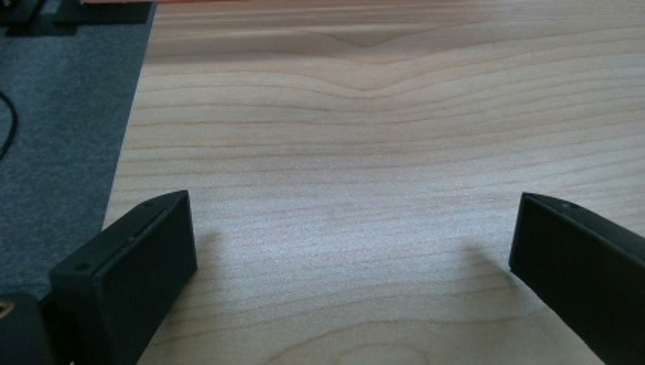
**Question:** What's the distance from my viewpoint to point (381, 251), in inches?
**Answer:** ~3.9 inches.

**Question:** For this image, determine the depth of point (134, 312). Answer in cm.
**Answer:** ~6.2 centimetres.

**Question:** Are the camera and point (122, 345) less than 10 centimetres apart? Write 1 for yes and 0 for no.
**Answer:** 1

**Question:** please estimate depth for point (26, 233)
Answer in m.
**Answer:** ~0.786 metres.

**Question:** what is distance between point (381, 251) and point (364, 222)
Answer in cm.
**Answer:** ~1.0 centimetres.

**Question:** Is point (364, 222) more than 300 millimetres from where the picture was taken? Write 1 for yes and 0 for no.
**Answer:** 0

